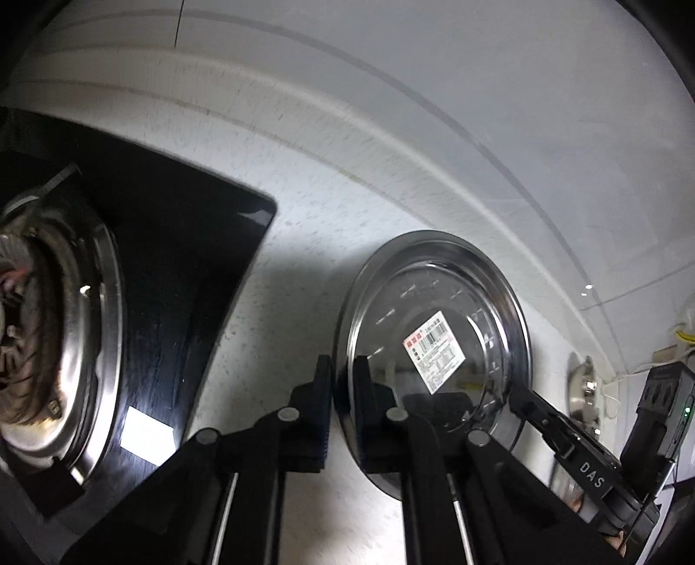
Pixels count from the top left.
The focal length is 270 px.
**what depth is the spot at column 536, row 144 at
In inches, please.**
4.9 in.

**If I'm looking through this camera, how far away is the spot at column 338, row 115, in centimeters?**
15.0 cm.

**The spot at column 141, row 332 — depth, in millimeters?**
108 mm.

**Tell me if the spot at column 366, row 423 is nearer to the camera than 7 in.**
Yes.

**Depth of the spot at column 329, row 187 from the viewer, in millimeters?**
188 mm.

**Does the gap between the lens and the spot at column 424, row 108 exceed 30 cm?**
No.

